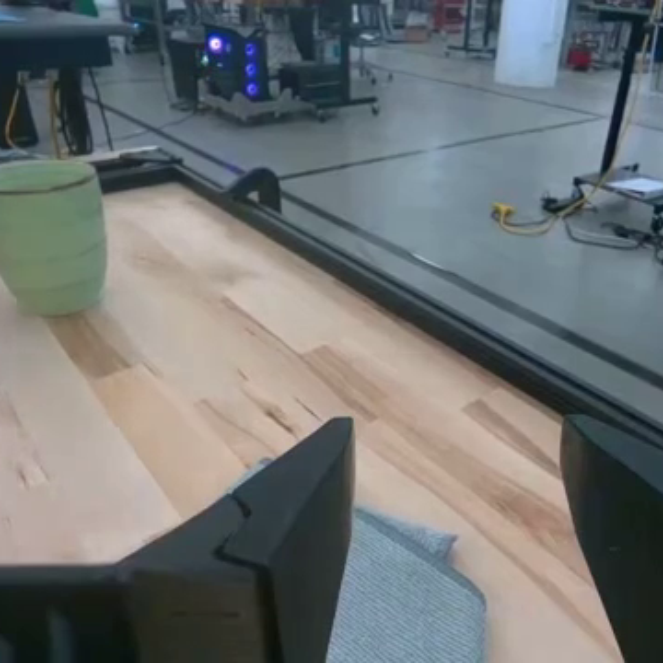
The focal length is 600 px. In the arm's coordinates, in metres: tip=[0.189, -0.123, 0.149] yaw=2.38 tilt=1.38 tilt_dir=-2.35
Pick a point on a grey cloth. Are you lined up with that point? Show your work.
Grey cloth: pixel (409, 619)
Going straight down, the gripper lands: below the image
Gap right in the image ≈ 0.007 m
Gap up in the image ≈ 0.066 m
Image right, in the arm's axes = (cos(yaw), sin(yaw)) = (cos(2.38), sin(2.38)) = (-0.724, 0.690)
Image up, in the arm's axes = (-sin(yaw), cos(yaw)) = (-0.690, -0.724)
Move = gap right × image right + gap up × image up = 0.007 × (-0.724, 0.690) + 0.066 × (-0.690, -0.724) = (-0.051, -0.043) m
New position = tip + move = (0.189, -0.123) + (-0.051, -0.043) = (0.138, -0.166) m
Length of the move = √((-0.051)² + (-0.043)²) = 0.067 m
Lined up (within 0.02 m)? 0.067 ≥ 0.02, so no
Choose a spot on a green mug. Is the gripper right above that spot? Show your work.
Green mug: pixel (34, 199)
Going straight down, the gripper lands: below the image
Gap right in the image ≈ -0.260 m
Gap up in the image ≈ 0.315 m
Image right, in the arm's axes = (cos(yaw), sin(yaw)) = (cos(2.38), sin(2.38)) = (-0.724, 0.690)
Image up, in the arm's axes = (-sin(yaw), cos(yaw)) = (-0.690, -0.724)
Move = gap right × image right + gap up × image up = -0.260 × (-0.724, 0.690) + 0.315 × (-0.690, -0.724) = (-0.029, -0.407) m
New position = tip + move = (0.189, -0.123) + (-0.029, -0.407) = (0.160, -0.530) m
Length of the move = √((-0.029)² + (-0.407)²) = 0.408 m
Lined up (within 0.02 m)? 0.408 ≥ 0.02, so no
